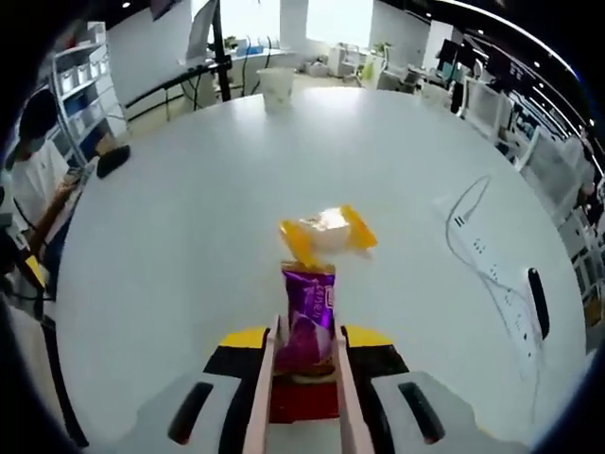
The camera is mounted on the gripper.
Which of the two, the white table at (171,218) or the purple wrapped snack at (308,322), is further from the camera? The white table.
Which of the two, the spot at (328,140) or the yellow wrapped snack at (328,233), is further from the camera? The spot at (328,140).
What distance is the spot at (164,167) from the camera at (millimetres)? 240mm.
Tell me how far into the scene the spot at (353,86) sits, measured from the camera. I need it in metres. 2.868m.
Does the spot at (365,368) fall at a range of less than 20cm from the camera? Yes.
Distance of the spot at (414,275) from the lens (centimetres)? 16.4cm.
